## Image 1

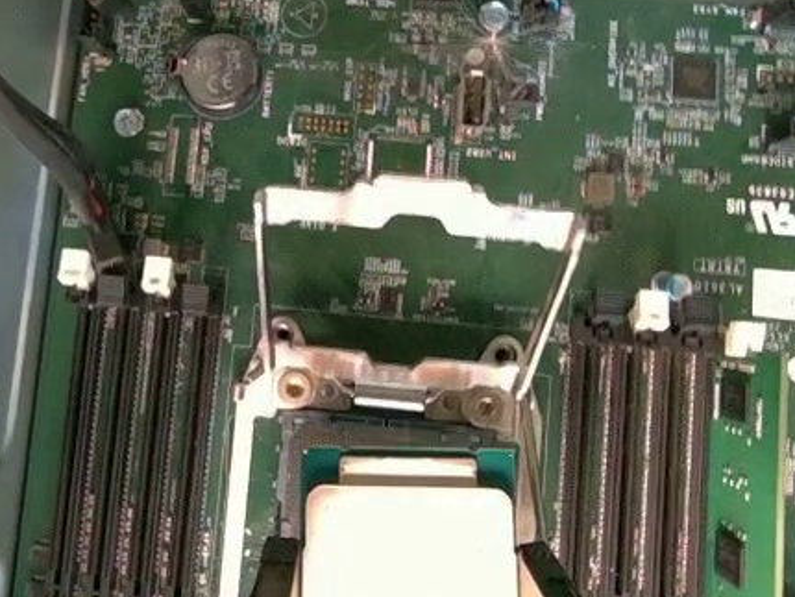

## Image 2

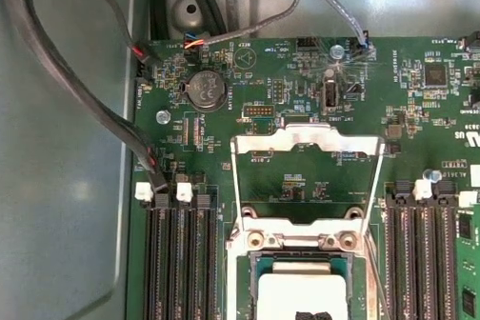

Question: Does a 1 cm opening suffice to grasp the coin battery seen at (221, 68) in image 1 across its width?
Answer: no

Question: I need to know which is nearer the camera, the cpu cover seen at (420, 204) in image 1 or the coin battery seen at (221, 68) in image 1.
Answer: It looks like the cpu cover is nearer.

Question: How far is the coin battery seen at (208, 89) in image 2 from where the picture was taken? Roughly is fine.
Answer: 20 cm from the camera.

